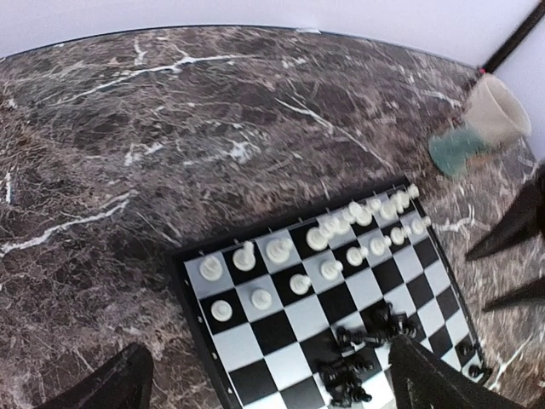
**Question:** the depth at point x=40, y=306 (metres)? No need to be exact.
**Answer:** In camera coordinates, point x=40, y=306 has a depth of 0.20 m.

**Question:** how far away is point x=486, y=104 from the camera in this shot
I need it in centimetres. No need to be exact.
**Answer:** From the lens, point x=486, y=104 is about 26 cm away.

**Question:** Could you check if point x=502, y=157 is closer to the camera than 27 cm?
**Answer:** No

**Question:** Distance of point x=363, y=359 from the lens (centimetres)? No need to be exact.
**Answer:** Point x=363, y=359 lies at roughly 22 cm from the camera.

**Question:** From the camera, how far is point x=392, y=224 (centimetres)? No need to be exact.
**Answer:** In this image, the depth of point x=392, y=224 is roughly 29 cm.

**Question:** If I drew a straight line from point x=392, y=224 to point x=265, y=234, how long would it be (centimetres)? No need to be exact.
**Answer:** Point x=265, y=234 lies at a distance from point x=392, y=224 of about 14 cm.

